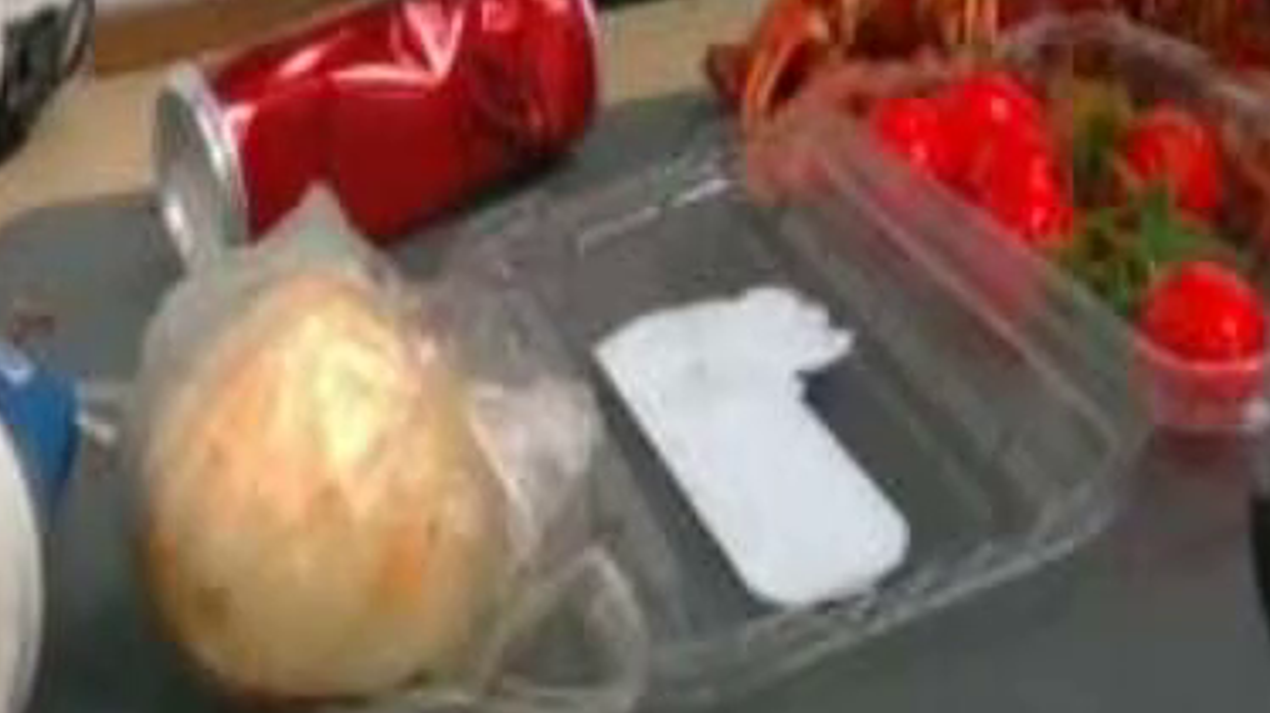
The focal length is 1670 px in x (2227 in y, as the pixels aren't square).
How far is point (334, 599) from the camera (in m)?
0.31
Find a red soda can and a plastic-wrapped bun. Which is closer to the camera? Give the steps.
Red soda can: at (415, 100), depth ≈ 52.2 cm
Plastic-wrapped bun: at (324, 531), depth ≈ 31.0 cm
Depths: 31.0 < 52.2
Closer to the camera: plastic-wrapped bun
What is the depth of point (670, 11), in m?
0.71
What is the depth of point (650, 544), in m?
0.35
